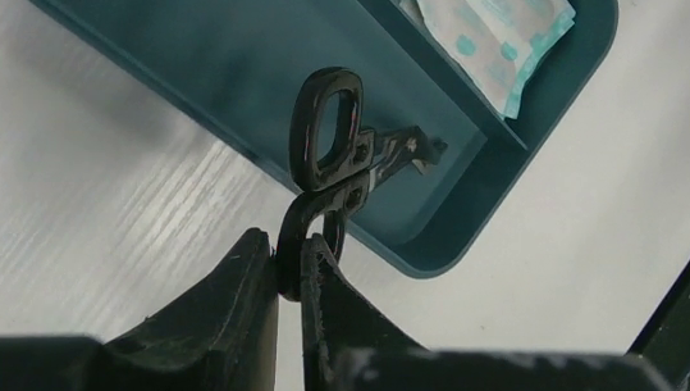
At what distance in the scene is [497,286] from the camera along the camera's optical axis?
0.313 metres

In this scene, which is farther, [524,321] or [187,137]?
[524,321]

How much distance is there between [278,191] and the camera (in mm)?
231

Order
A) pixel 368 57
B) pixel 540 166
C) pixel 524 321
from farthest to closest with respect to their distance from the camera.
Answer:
1. pixel 524 321
2. pixel 540 166
3. pixel 368 57

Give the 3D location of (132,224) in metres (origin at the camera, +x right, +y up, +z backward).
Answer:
(-0.081, -0.011, -0.206)

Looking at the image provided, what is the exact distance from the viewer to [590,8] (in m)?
0.260

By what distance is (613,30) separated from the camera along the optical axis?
0.254 metres

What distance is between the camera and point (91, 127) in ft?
0.620

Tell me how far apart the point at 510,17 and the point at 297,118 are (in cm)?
16.2

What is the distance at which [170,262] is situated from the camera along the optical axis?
0.218 meters

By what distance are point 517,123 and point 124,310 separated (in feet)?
0.633

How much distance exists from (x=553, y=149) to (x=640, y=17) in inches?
3.34

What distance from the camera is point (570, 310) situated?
35.1 cm

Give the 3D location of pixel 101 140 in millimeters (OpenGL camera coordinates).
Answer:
(-87, 20, -192)

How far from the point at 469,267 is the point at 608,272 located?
117 millimetres

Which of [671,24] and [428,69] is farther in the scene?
[671,24]

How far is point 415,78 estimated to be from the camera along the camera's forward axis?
0.806ft

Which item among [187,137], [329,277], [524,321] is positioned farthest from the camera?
[524,321]

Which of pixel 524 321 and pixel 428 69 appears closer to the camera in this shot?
pixel 428 69

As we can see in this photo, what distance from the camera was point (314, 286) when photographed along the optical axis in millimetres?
102

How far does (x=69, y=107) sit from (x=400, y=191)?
14.5 cm

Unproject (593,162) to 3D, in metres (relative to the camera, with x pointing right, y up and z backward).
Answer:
(0.138, 0.019, -0.320)

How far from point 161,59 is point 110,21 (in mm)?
21
